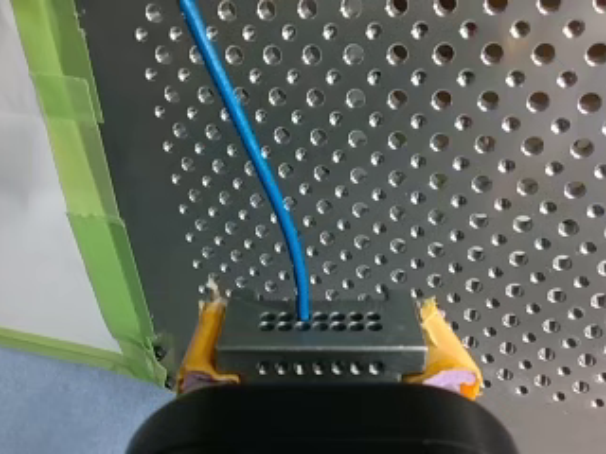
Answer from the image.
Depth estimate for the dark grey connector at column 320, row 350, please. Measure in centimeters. In this image, the depth of the dark grey connector at column 320, row 350 is roughly 10.9 cm.
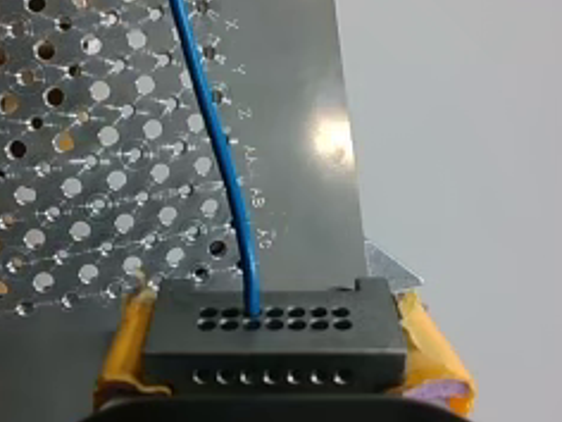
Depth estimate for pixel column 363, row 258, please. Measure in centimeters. In this image, the depth of pixel column 363, row 258 is roughly 35.1 cm.
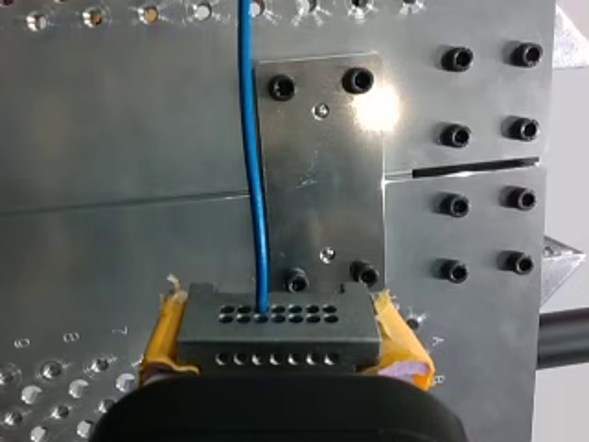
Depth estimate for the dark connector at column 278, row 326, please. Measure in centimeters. In this image, the depth of the dark connector at column 278, row 326 is roughly 11.2 cm.
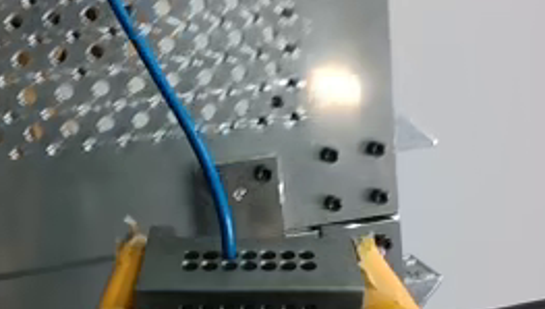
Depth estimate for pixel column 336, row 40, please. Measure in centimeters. In this image, the depth of pixel column 336, row 40 is roughly 37.1 cm.
